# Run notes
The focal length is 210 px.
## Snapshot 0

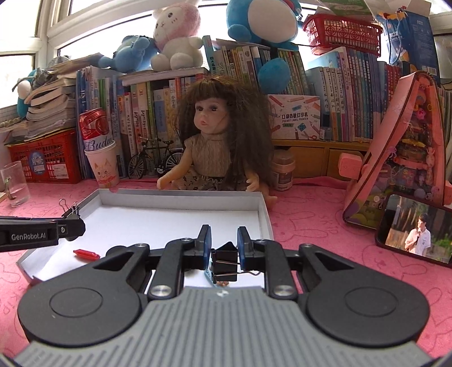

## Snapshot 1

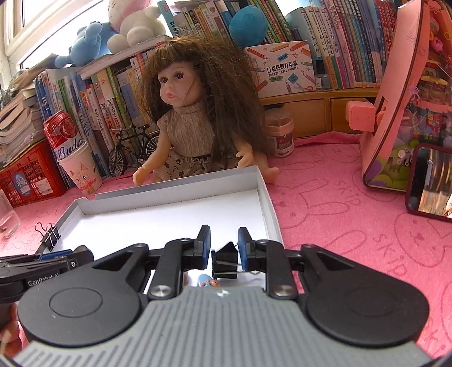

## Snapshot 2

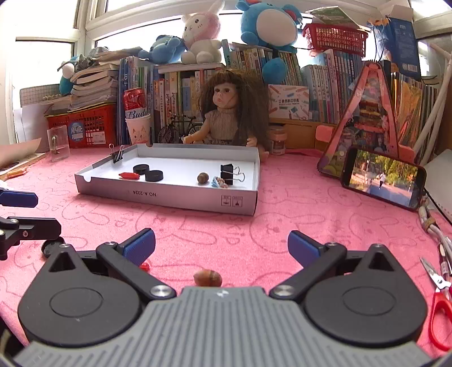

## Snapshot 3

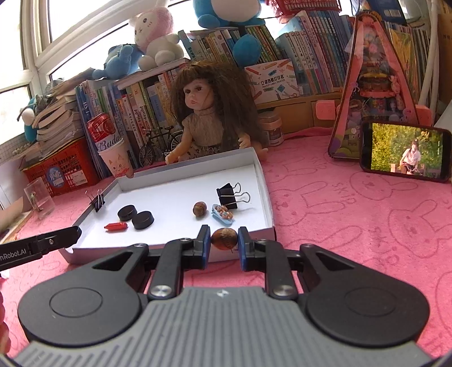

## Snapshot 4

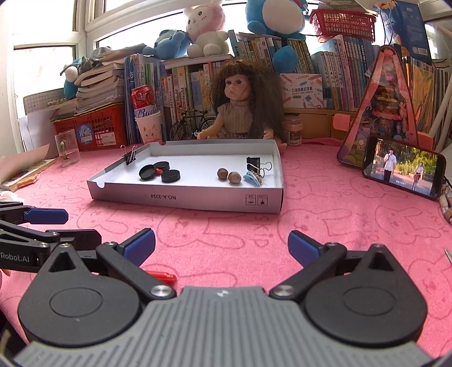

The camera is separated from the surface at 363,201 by twenty-six centimetres.
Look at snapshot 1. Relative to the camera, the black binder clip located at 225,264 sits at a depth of fourteen centimetres.
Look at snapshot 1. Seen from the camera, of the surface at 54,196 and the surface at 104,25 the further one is the surface at 54,196.
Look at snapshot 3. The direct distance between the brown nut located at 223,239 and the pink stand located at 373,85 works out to thirty-two centimetres.
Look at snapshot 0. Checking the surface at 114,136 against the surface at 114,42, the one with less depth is the surface at 114,136.
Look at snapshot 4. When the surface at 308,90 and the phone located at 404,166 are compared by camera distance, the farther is the surface at 308,90.
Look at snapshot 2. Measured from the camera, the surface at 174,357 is three centimetres away.
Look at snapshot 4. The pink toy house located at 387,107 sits twenty-nine centimetres from the camera.
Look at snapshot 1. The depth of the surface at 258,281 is fifteen centimetres.
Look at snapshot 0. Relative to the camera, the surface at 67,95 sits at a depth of forty-one centimetres.
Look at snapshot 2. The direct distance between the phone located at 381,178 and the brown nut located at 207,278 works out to thirty-four centimetres.
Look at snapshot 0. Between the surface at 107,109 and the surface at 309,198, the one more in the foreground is the surface at 309,198.
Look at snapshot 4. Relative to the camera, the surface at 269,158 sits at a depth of forty-three centimetres.
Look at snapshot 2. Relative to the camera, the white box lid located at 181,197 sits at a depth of twenty-seven centimetres.
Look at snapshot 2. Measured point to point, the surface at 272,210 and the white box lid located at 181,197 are twelve centimetres apart.
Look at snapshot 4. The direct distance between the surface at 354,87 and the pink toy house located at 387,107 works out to twenty-five centimetres.
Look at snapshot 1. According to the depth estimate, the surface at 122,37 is thirty-four centimetres from the camera.
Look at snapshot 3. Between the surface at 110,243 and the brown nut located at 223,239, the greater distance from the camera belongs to the surface at 110,243.
